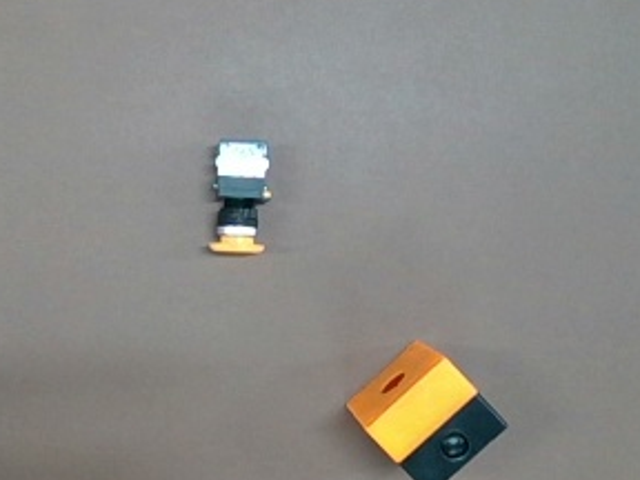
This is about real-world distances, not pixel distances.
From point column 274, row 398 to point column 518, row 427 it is 183 mm.
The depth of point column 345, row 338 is 638 mm.
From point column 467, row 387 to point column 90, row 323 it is 266 mm.
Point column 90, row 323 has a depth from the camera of 610 mm.
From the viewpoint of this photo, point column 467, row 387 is 576 mm away.
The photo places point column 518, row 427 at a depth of 660 mm.
